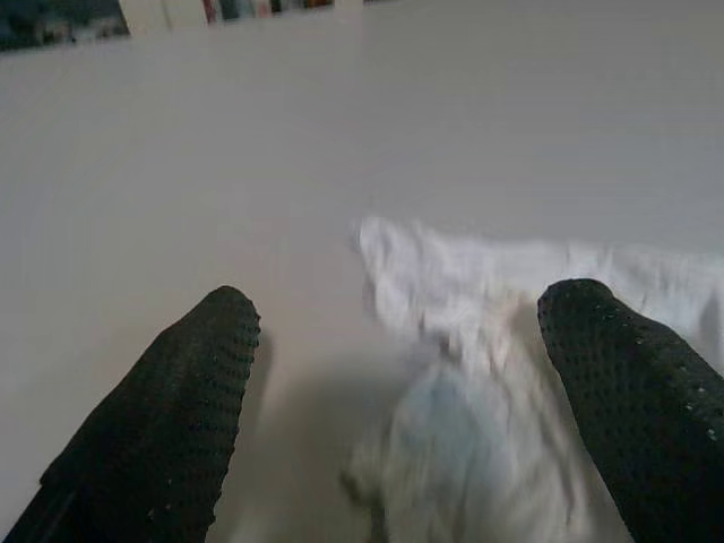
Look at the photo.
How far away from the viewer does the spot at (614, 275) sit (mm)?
around 127 mm
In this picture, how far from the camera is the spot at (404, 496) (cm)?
around 8.3 cm
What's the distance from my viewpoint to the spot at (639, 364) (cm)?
around 6.8 cm
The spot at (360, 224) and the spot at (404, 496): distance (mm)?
around 91 mm
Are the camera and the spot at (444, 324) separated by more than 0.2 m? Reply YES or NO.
NO
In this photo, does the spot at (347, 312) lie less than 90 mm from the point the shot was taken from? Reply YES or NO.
NO
